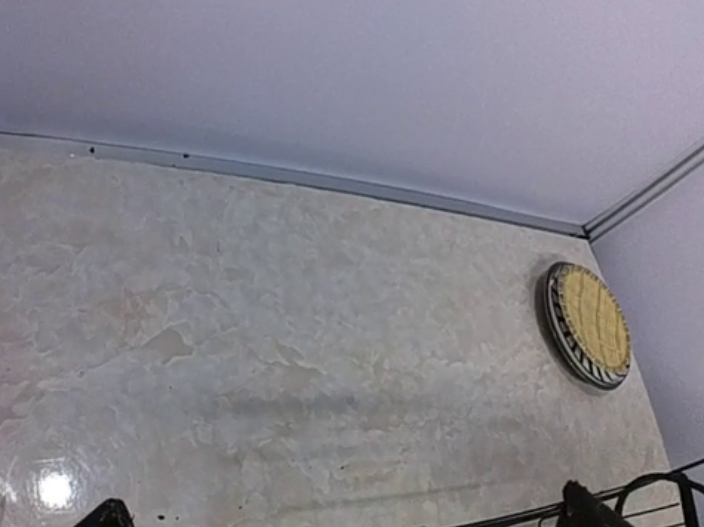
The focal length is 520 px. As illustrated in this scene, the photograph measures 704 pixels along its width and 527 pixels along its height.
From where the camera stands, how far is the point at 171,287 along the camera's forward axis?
1.444ft

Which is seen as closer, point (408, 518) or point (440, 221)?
point (408, 518)

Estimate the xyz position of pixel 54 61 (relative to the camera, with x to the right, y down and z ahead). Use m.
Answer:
(-0.265, -0.182, 0.392)

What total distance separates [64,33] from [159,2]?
3.49 inches

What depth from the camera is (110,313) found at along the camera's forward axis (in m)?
0.40

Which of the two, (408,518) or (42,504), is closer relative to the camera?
(42,504)

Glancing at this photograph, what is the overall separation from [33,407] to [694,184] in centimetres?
102.2

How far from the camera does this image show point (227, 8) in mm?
401

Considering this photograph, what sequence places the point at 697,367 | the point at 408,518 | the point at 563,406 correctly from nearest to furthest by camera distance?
the point at 408,518
the point at 563,406
the point at 697,367

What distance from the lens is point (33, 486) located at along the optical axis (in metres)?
0.30

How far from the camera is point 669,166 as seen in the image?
2.714ft

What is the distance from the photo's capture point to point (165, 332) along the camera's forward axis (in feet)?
1.37

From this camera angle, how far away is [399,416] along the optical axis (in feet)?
1.64

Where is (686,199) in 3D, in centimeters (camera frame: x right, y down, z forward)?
(61.7, -12.0, 82.6)

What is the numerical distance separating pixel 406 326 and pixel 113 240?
316 millimetres

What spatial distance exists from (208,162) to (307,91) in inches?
5.24

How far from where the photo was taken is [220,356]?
1.423 ft

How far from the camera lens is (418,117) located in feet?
1.93

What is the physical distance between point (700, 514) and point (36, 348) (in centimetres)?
102.7

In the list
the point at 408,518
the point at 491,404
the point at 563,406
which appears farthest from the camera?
the point at 563,406

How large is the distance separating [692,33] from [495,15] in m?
0.30

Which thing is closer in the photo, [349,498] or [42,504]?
[42,504]

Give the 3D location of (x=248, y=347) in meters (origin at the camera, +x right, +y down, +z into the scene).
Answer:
(-0.091, 0.074, 0.453)
